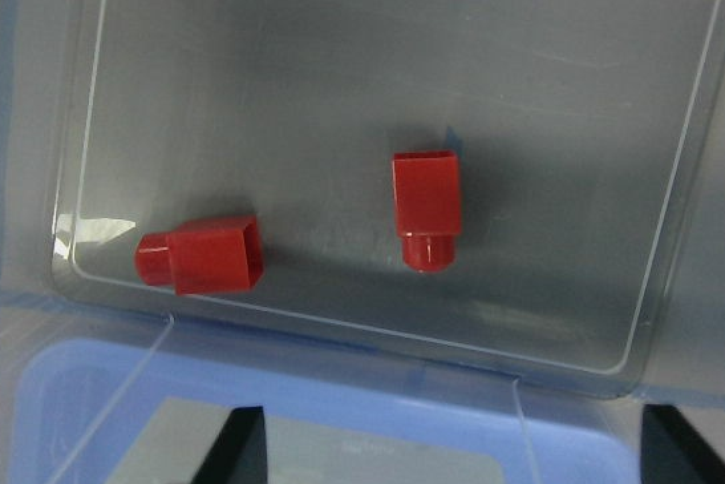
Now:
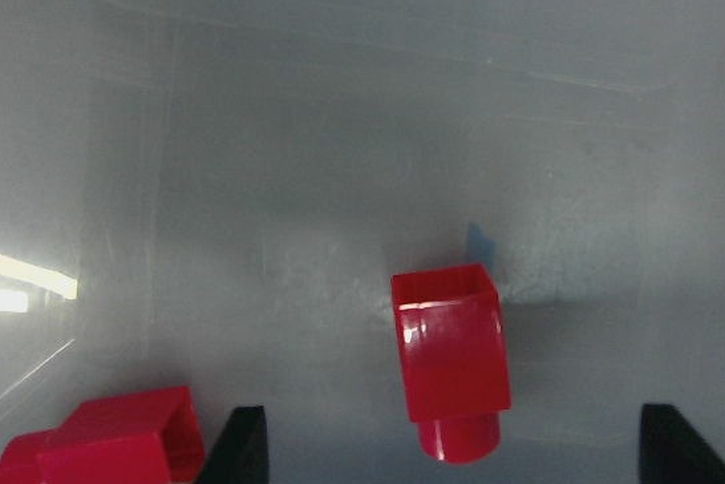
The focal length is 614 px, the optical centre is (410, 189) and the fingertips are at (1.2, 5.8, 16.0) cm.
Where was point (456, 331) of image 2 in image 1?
[429, 178]
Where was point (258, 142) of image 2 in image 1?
[312, 65]
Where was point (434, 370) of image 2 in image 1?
[414, 202]
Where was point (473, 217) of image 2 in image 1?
[450, 122]
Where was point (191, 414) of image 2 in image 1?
[257, 237]
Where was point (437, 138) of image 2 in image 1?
[430, 69]
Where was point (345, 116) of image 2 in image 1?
[371, 51]
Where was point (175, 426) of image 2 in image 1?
[250, 236]
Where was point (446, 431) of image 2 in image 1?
[420, 245]
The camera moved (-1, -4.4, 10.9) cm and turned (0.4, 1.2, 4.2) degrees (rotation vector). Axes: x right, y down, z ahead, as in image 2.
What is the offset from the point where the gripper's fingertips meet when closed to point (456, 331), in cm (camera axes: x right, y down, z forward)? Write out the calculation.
In image 1: (429, 178)
Lens distortion: small
With the camera's turn undone = (429, 178) rotated by (-0.4, -1.2, -4.2) degrees = (415, 181)
Parallax in y = 181 - 331 = -150 px
Pixels from centre = 181 - 189 = -8 px
Depth = (focal length * move down - pixels from centre * move ahead) / parallax = (614 * (-4.4) - (-8) * 10.9) / (-150) = (-2701.6 - (-87.2)) / (-150) = -2614.4 / (-150) = 17.4 cm
Right of the camera = (x - centre x) * depth / focal length = (456 - 410) * 17.4 / 614 = 1.3 cm
Down from the camera = (y - centre y) * depth / focal length = (331 - 189) * 17.4 / 614 = 4.0 cm
From the fingertips = (right, down, depth) - fingertips = (1.3, 4.0, 17.4) - (1.2, 5.8, 16.0) = (0.1, -1.8, 1.4) cm
Would the fingertips close on that exact spot? no
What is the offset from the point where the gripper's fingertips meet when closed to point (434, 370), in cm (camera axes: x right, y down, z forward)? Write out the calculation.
In image 1: (414, 202)
Lens distortion: small
With the camera's turn undone = (414, 202) rotated by (-0.4, -1.2, -4.2) degrees = (402, 206)
Parallax in y = 206 - 370 = -164 px
Pixels from centre = 206 - 189 = 17 px
Depth = (focal length * move down - pixels from centre * move ahead) / parallax = (614 * (-4.4) - 17 * 10.9) / (-164) = (-2701.6 - 185.3) / (-164) = -2886.9 / (-164) = 17.6 cm
Right of the camera = (x - centre x) * depth / focal length = (434 - 410) * 17.6 / 614 = 0.7 cm
Down from the camera = (y - centre y) * depth / focal length = (370 - 189) * 17.6 / 614 = 5.2 cm
From the fingertips = (right, down, depth) - fingertips = (0.7, 5.2, 17.6) - (1.2, 5.8, 16.0) = (-0.5, -0.6, 1.6) cm
Would the fingertips close on that exact spot? no
